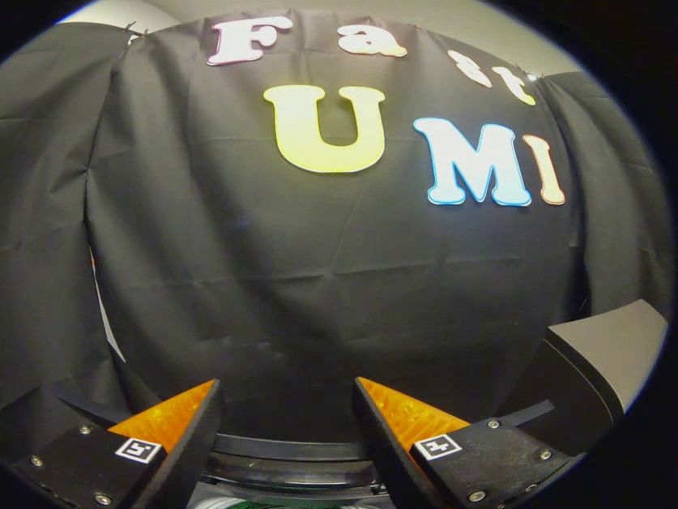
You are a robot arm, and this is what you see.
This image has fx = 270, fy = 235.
**Question:** Are the camera and the point at <501, 391> separated by more than 50 centimetres? Return JSON.
**Answer:** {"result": true}

**Question:** What's the depth to the point at <323, 120> in centimeters? Return JSON.
**Answer:** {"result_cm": 62.8}

**Question:** I need to know which is nearer the camera, the point at <438, 204> or the point at <149, 252>. Return JSON.
**Answer:** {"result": "point at <149, 252>"}

**Question:** For this image, determine the depth of the point at <302, 399>. (Unit: centimeters) Return JSON.
**Answer:** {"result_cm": 64.4}

**Question:** Quick one: depth of the point at <211, 369> in centimeters? Return JSON.
**Answer:** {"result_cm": 56.9}

**Question:** If you stretched a string from the point at <332, 269> straight to the point at <501, 391>, how long would it be in centimeters? Return JSON.
**Answer:** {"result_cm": 88.0}

**Question:** What's the range from the camera to the point at <332, 269> in centimeters? Return JSON.
**Answer:** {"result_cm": 64.8}

**Question:** Distance from the point at <323, 120> to the point at <438, 204> in centimeters? Return JSON.
**Answer:** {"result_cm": 39.8}

